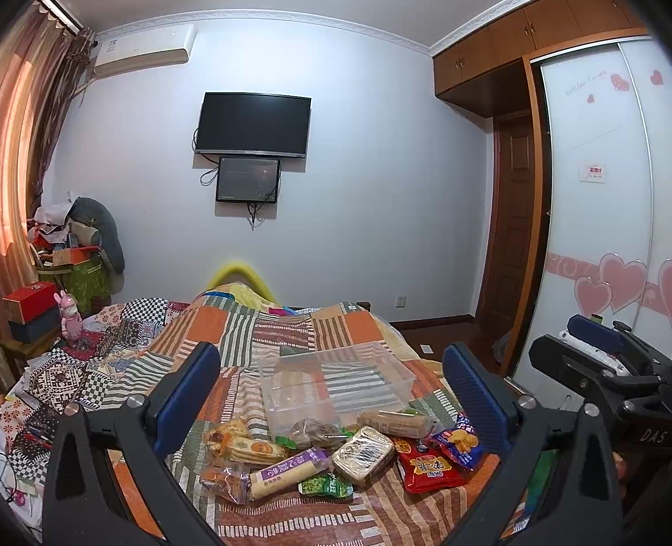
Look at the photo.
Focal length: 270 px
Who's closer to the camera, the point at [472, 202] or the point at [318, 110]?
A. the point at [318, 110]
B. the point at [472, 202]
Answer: A.
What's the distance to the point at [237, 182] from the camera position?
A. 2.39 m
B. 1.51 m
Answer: B.
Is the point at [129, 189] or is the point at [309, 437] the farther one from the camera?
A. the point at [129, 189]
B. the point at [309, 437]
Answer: A.
